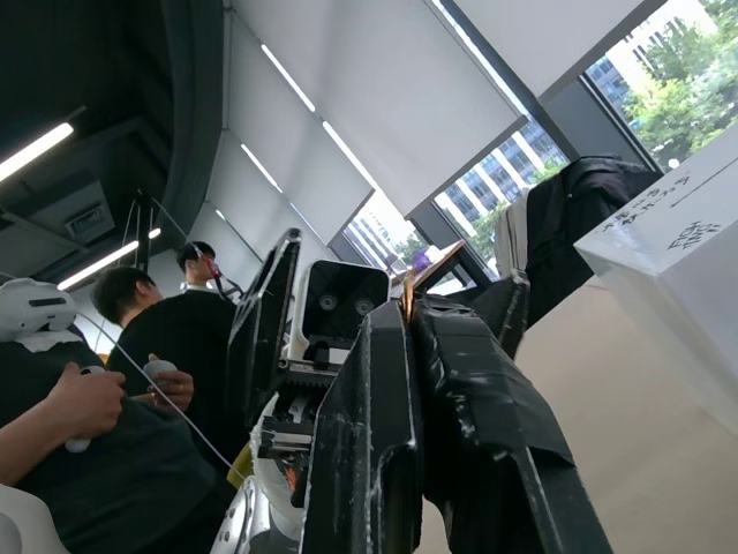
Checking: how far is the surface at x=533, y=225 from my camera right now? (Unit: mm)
I'd say 988 mm.
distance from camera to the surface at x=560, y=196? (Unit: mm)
I'd say 927 mm.
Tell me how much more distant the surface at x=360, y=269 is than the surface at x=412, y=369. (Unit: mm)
Just about 129 mm.
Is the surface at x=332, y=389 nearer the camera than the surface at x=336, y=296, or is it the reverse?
That's the surface at x=332, y=389.
